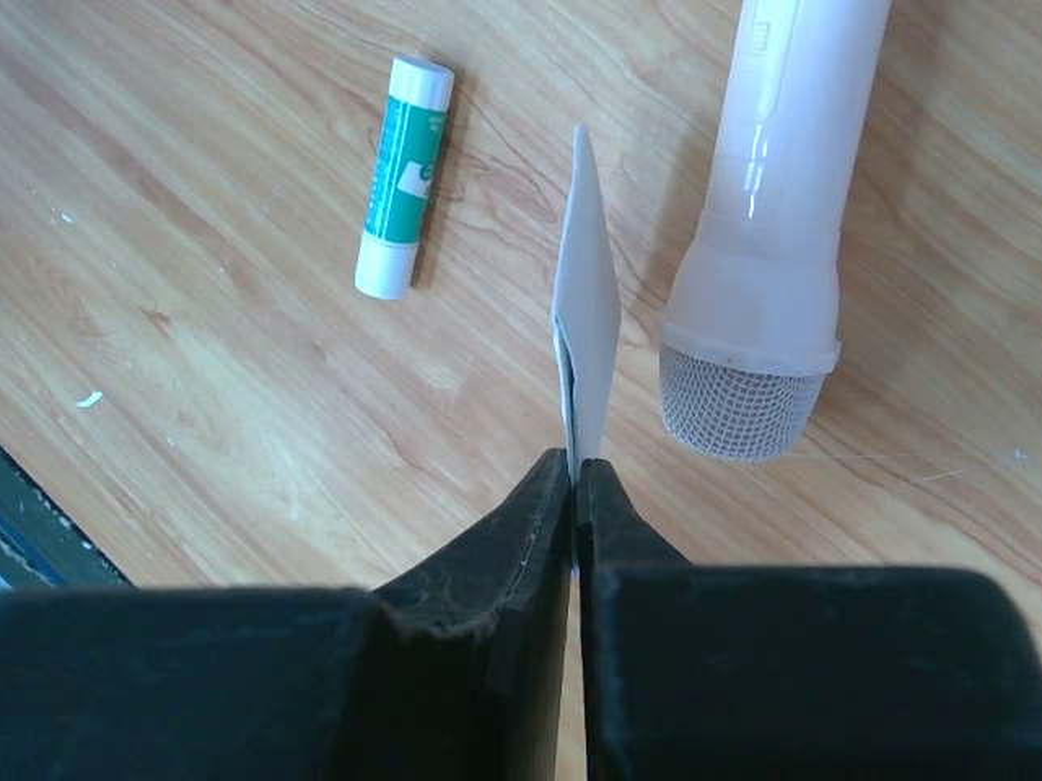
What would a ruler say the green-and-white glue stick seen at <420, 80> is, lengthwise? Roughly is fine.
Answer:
~82 millimetres
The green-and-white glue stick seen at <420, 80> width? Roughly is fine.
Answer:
~19 millimetres
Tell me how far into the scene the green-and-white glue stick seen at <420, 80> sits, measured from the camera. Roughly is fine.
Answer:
~221 millimetres
